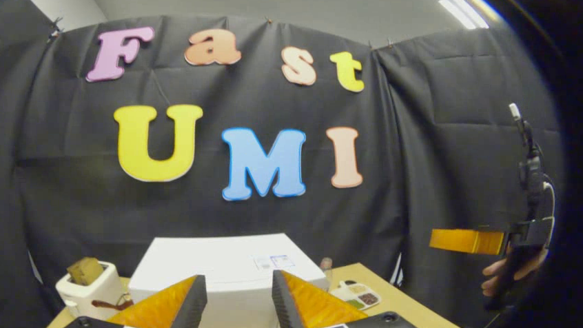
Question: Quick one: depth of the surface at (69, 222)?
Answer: Depth: 48.3cm.

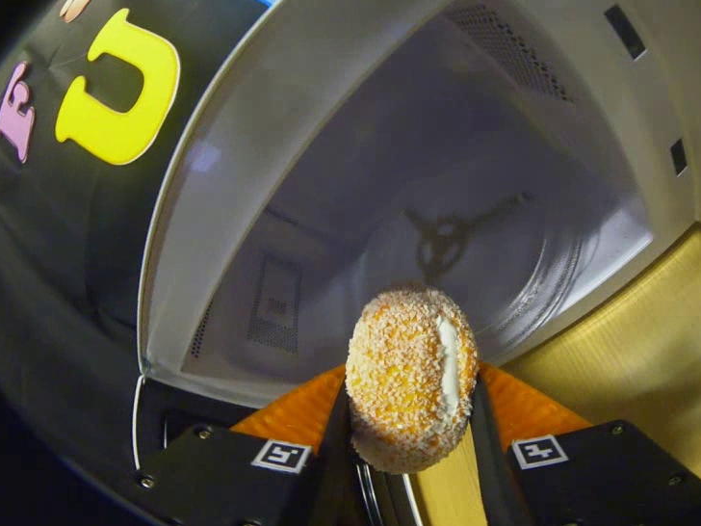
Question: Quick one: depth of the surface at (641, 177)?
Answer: Depth: 8.2cm.

